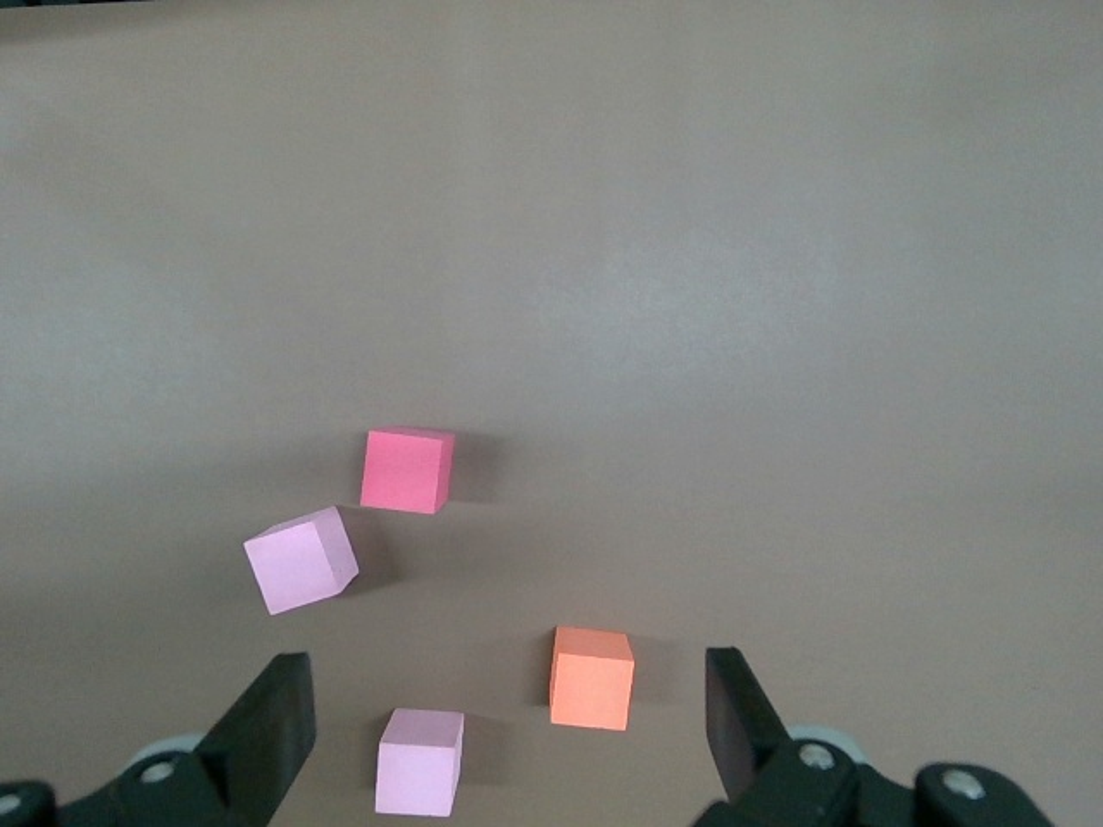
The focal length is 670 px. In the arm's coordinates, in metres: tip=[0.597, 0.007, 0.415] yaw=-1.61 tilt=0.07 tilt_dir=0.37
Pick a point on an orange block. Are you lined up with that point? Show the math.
Orange block: at (592, 662)
Going straight down, the gripper lands at: (551, 457)
Error right in the picture ≈ 0.032 m
Error up in the picture ≈ -0.161 m
Picture right, in the arm's axes = (cos(yaw), sin(yaw)) = (cos(-1.61), sin(-1.61)) = (-0.039, -0.999)
Picture up, in the arm's axes = (-sin(yaw), cos(yaw)) = (0.999, -0.039)
Move = error right × picture right + error up × picture up = 0.032 × (-0.039, -0.999) + (-0.161) × (0.999, -0.039) = (-0.162, -0.026) m
Goal = tip + move = (0.597, 0.007) + (-0.162, -0.026) = (0.435, -0.019) m
Distance to move = √((-0.162)² + (-0.026)²) = 0.164 m
Lined up (within 0.02 m)? 0.164 ≥ 0.02, so no
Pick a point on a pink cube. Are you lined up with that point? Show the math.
Pink cube: at (304, 560)
Going straight down, the gripper lands at: (551, 457)
Error right in the picture ≈ -0.195 m
Error up in the picture ≈ -0.074 m
Picture right, in the arm's axes = (cos(yaw), sin(yaw)) = (cos(-1.61), sin(-1.61)) = (-0.039, -0.999)
Picture up, in the arm's axes = (-sin(yaw), cos(yaw)) = (0.999, -0.039)
Move = error right × picture right + error up × picture up = -0.195 × (-0.039, -0.999) + (-0.074) × (0.999, -0.039) = (-0.066, 0.198) m
Goal = tip + move = (0.597, 0.007) + (-0.066, 0.198) = (0.531, 0.205) m
Distance to move = √((-0.066)² + 0.198²) = 0.209 m
Lined up (within 0.02 m)? 0.209 ≥ 0.02, so no
